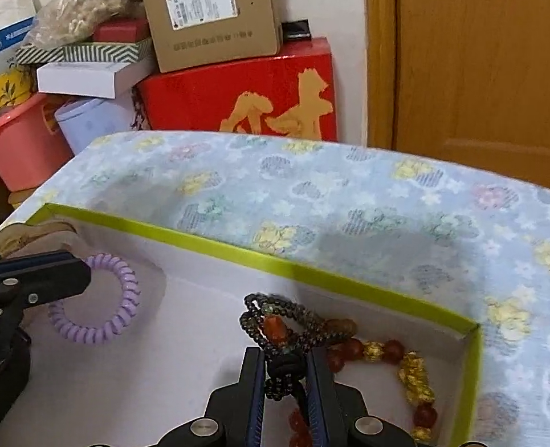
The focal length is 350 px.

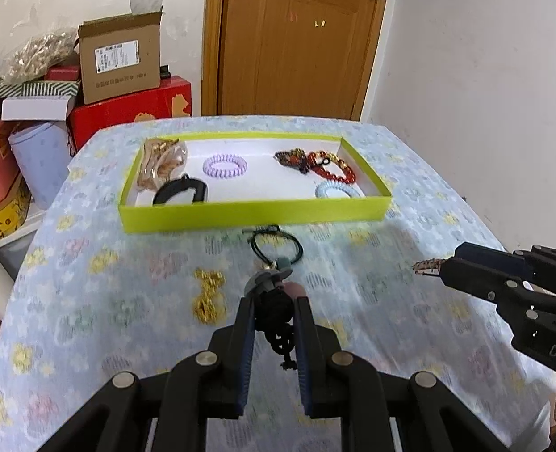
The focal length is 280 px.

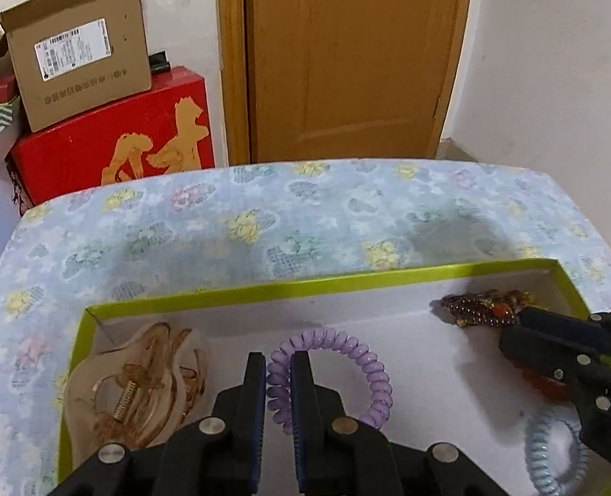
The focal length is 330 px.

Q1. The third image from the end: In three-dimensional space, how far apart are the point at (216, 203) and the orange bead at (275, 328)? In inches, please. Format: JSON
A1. {"value_in": 5.0}

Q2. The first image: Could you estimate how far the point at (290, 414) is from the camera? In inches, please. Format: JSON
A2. {"value_in": 4.8}

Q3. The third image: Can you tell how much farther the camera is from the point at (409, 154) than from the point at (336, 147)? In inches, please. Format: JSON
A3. {"value_in": 9.0}

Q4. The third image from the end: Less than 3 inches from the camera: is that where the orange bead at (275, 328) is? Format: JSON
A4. {"value": false}

